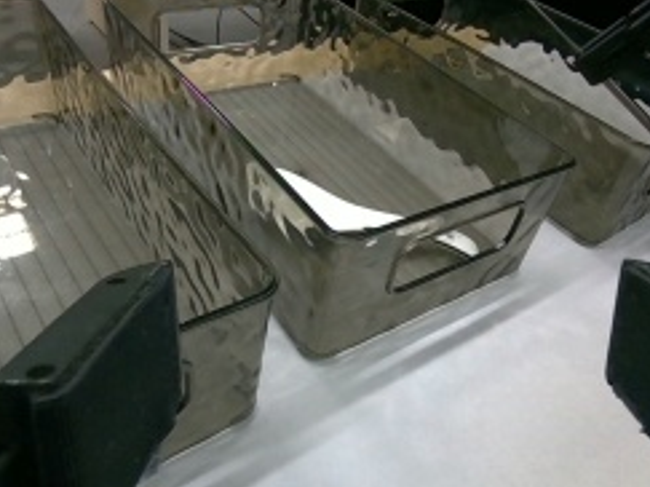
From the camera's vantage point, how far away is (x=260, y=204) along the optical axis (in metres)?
0.257

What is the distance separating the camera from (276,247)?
25.6 cm

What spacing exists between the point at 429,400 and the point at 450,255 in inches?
4.03

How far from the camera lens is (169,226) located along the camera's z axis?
0.262 metres

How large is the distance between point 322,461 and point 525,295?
15.7 centimetres

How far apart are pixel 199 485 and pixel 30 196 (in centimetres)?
19.1

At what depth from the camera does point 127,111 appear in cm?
26.4

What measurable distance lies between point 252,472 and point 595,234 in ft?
0.848

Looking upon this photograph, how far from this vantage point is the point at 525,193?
0.887 feet

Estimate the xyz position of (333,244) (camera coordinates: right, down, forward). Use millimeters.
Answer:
(3, 1, 216)

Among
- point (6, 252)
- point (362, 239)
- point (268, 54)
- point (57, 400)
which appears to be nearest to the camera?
point (57, 400)

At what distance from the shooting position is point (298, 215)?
0.229 meters

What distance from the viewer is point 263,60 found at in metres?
0.456

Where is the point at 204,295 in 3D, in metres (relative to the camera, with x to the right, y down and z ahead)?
(-0.052, 0.023, 0.253)

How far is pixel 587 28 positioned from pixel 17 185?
1.425ft

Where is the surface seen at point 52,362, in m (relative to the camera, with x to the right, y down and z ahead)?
(-0.031, 0.014, 0.068)

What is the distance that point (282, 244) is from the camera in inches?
9.85

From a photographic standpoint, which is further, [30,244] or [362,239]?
[30,244]

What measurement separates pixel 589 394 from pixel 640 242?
15.2cm

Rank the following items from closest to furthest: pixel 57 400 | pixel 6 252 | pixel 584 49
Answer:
1. pixel 57 400
2. pixel 6 252
3. pixel 584 49

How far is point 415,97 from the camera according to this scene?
371 millimetres

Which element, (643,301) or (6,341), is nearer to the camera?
(643,301)
